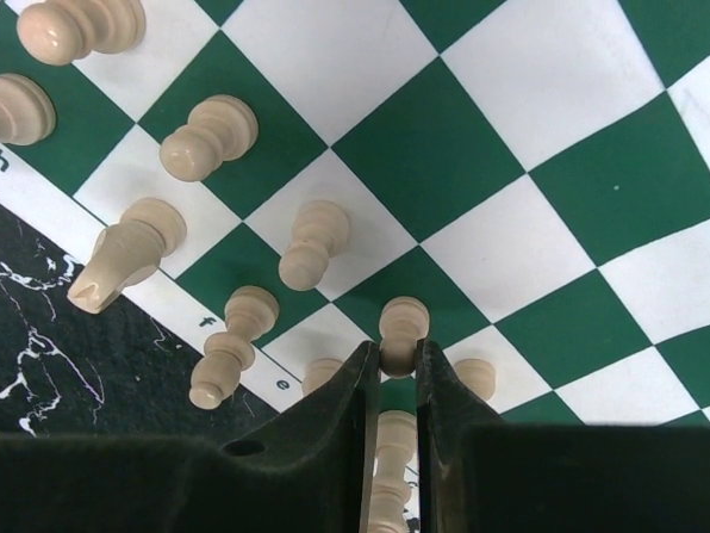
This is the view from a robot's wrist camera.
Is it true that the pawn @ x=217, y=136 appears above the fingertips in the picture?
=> yes
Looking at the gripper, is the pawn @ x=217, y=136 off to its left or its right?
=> left
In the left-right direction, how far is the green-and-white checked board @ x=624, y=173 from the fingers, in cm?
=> right 6.0
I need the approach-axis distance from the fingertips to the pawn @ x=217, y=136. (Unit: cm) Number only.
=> 2.4
